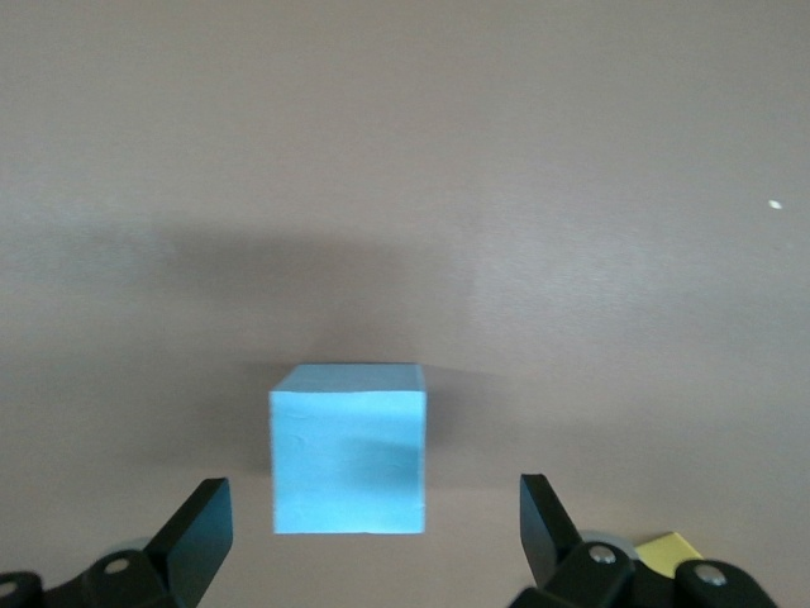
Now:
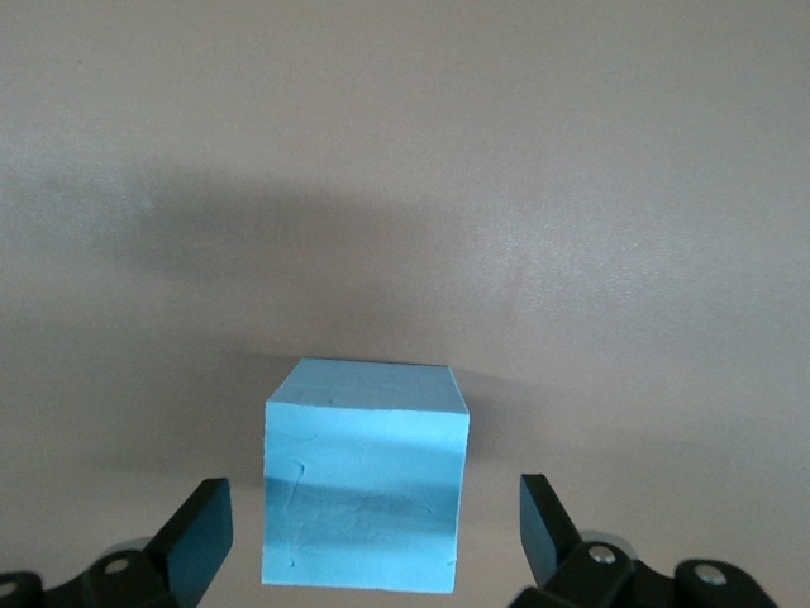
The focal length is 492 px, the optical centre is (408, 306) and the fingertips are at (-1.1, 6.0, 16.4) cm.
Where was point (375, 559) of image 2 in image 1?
[360, 508]
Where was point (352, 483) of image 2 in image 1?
[339, 449]
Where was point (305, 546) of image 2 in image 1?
[307, 502]
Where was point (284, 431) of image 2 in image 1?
[285, 412]
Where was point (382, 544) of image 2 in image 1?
[365, 496]
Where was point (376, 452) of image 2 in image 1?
[356, 425]
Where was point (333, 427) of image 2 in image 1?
[323, 407]
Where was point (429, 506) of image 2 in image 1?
[398, 463]
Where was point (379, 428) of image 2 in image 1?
[357, 406]
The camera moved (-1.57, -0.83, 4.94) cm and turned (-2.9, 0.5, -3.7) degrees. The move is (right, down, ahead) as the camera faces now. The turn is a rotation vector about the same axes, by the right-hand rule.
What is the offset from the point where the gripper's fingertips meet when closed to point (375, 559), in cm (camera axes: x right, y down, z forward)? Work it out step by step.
Same point in image 1: (360, 508)
Lens distortion: small
With the camera's turn undone = (360, 508) rotated by (2.9, -0.5, 3.7) degrees = (345, 476)
Parallax in y = 476 - 559 = -83 px
Pixels from centre = 476 - 306 = 170 px
Depth = (focal length * move down - pixels from centre * move ahead) / parallax = (492 * (-0.83) - 170 * 4.94) / (-83) = (-408.36 - 839.8) / (-83) = -1248.16 / (-83) = 15.0 cm
Right of the camera = (x - centre x) * depth / focal length = (375 - 408) * 15.0 / 492 = -1.0 cm
Down from the camera = (y - centre y) * depth / focal length = (559 - 306) * 15.0 / 492 = 7.7 cm
From the fingertips = (right, down, depth) - fingertips = (-1.0, 7.7, 15.0) - (-1.1, 6.0, 16.4) = (0.1, 1.7, -1.4) cm
Between the fingers? maybe
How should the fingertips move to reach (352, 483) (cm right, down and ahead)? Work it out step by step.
Same point in image 1: (339, 449)
Lens distortion: small
With the camera's turn undone = (339, 449) rotated by (2.9, -0.5, 3.7) degrees = (327, 418)
Parallax in y = 418 - 483 = -65 px
Pixels from centre = 418 - 306 = 112 px
Depth = (focal length * move down - pixels from centre * move ahead) / parallax = (492 * (-0.83) - 112 * 4.94) / (-65) = (-408.36 - 553.28) / (-65) = -961.64 / (-65) = 14.8 cm
Right of the camera = (x - centre x) * depth / focal length = (352 - 408) * 14.8 / 492 = -1.7 cm
Down from the camera = (y - centre y) * depth / focal length = (483 - 306) * 14.8 / 492 = 5.3 cm
From the fingertips = (right, down, depth) - fingertips = (-1.7, 5.3, 14.8) - (-1.1, 6.0, 16.4) = (-0.6, -0.7, -1.6) cm
Between the fingers? yes
